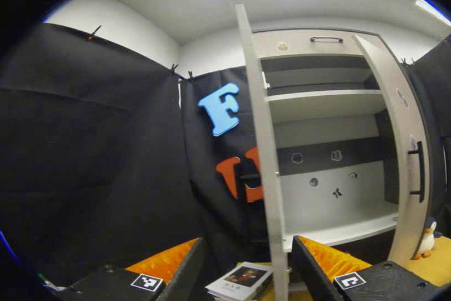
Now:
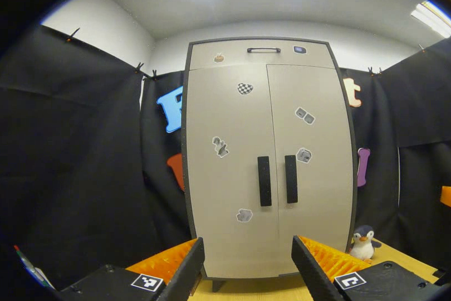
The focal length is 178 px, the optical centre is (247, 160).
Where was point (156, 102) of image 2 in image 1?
[197, 105]
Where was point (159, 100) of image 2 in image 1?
[201, 102]
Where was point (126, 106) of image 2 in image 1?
[165, 109]
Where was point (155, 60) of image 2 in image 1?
[186, 63]
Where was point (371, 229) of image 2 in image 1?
[434, 221]
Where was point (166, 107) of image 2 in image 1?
[209, 109]
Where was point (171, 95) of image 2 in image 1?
[214, 96]
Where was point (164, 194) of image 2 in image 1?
[215, 203]
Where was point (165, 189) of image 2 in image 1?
[215, 197]
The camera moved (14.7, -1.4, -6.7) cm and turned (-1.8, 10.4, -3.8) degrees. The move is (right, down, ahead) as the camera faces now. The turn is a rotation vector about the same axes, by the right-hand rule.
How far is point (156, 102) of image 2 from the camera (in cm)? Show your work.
In image 1: (197, 105)
Lens distortion: too large to triangulate
Estimated depth ≈ 105.9 cm
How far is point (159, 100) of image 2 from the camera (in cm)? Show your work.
In image 1: (201, 102)
Lens distortion: too large to triangulate
Estimated depth ≈ 105.5 cm
